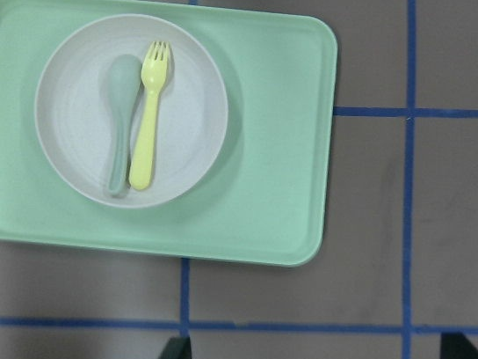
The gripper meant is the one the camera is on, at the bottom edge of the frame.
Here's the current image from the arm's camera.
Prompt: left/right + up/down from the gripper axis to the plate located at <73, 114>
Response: The alignment correction needed for the plate located at <73, 114> in gripper coordinates is 24.1 cm left and 11.8 cm up.

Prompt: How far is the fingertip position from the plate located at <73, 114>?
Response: The Euclidean distance from the gripper fingertips to the plate located at <73, 114> is 39.6 cm.

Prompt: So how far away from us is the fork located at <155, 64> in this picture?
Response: From where the picture was taken, the fork is about 43.3 cm away.

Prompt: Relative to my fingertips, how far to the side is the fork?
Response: For the fingers to line up with the fork, the hand should shift 15.0 cm left.

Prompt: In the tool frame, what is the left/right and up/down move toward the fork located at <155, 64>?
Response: Aligning the claw with the fork located at <155, 64> in the gripper's frame takes 15.0 cm left and 17.0 cm up.

